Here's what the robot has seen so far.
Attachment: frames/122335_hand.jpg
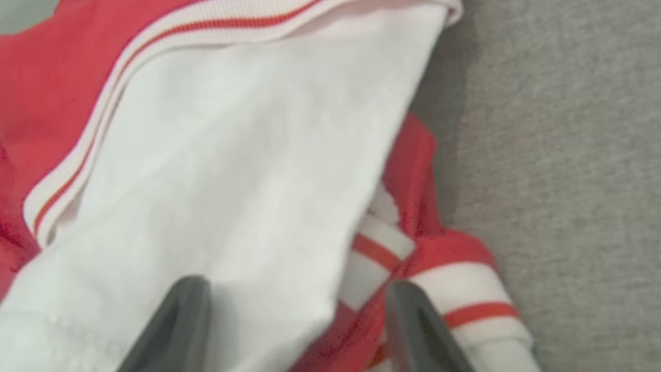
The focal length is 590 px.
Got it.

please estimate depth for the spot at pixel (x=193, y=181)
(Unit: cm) 12
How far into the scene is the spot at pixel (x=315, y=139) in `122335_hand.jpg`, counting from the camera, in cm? 13
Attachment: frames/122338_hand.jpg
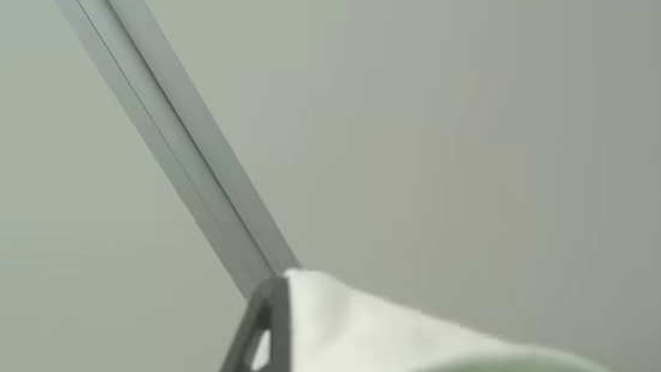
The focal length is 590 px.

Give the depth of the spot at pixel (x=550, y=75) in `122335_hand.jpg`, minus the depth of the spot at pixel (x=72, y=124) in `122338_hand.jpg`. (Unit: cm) -42
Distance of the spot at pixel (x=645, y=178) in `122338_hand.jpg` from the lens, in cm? 46
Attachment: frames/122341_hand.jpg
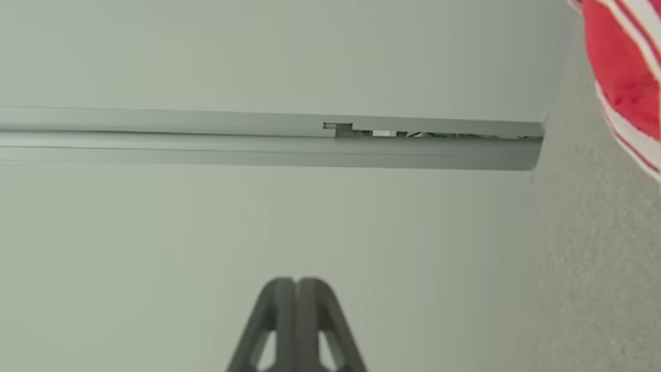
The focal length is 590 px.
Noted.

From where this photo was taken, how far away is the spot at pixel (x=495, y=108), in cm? 74
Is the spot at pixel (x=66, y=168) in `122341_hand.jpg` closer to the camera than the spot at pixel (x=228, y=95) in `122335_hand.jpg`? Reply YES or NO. NO
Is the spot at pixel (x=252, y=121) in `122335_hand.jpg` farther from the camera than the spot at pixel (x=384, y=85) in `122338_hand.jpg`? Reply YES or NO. NO
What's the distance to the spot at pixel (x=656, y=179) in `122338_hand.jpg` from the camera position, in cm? 46
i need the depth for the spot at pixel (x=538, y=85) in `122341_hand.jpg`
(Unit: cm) 72
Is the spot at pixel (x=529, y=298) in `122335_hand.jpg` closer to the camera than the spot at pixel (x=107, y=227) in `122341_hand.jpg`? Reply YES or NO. YES
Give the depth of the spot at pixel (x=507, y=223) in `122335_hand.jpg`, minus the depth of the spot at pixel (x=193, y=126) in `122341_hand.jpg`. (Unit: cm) -61
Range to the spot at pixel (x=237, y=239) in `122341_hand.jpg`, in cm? 82
